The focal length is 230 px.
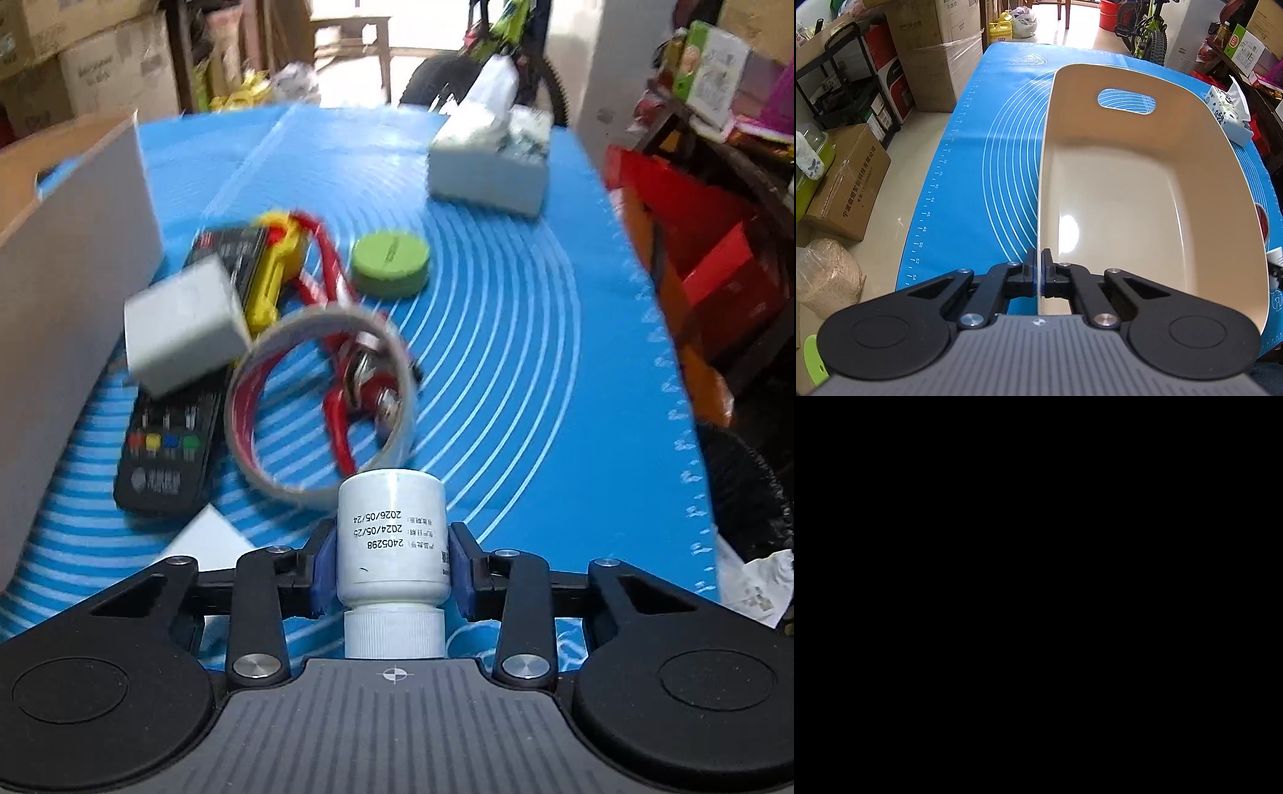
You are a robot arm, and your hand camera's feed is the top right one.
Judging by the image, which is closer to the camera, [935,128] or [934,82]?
[934,82]

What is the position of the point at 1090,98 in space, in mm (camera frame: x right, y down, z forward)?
(61, -122, 250)

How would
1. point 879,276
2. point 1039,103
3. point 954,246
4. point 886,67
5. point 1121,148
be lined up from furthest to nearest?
point 886,67, point 879,276, point 1039,103, point 1121,148, point 954,246

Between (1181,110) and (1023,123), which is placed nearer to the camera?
(1181,110)

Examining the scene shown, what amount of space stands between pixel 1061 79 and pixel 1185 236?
243 millimetres

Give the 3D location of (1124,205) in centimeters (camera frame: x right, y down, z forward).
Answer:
(10.5, 0.6, 26.9)

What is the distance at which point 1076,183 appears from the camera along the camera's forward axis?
0.280m

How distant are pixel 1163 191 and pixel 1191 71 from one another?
1.497 metres

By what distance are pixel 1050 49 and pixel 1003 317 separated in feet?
1.835

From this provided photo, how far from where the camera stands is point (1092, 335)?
0.052 metres

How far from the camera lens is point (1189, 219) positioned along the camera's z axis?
0.249 meters

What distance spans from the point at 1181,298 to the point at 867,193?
0.935m

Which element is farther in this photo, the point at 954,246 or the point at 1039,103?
the point at 1039,103

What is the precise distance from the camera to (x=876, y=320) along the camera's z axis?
4.8 centimetres

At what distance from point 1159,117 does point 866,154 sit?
2.955ft

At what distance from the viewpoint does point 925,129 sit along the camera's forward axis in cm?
92.4

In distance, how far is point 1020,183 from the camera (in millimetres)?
278

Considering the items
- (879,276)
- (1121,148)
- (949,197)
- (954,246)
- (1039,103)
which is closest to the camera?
(954,246)

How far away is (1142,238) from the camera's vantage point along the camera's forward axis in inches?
9.78

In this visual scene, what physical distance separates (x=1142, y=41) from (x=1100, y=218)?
2.837 feet

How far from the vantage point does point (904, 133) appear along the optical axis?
91.0 centimetres

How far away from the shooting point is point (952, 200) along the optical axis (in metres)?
0.263

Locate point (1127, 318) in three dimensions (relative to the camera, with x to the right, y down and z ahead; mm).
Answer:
(31, 41, 67)
